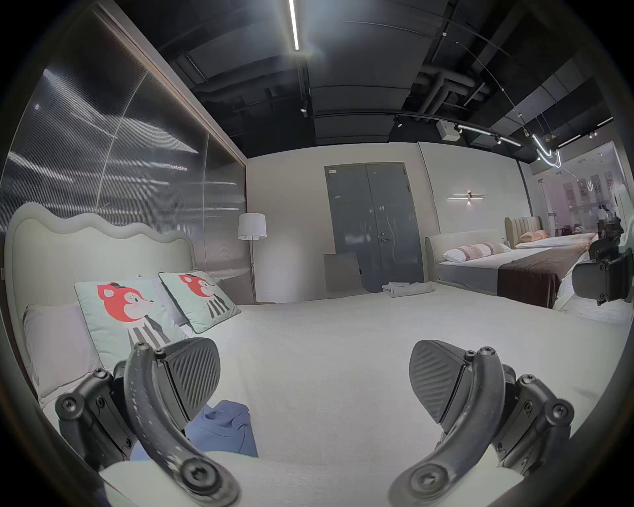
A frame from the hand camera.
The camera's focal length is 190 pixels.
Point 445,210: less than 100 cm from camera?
nope
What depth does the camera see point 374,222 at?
I'd estimate 290.8 cm.
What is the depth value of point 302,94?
It's about 170.8 cm away.
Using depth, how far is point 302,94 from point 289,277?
Estimated: 254.7 cm.
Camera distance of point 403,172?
Its depth is about 291.3 cm.
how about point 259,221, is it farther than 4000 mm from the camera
nope
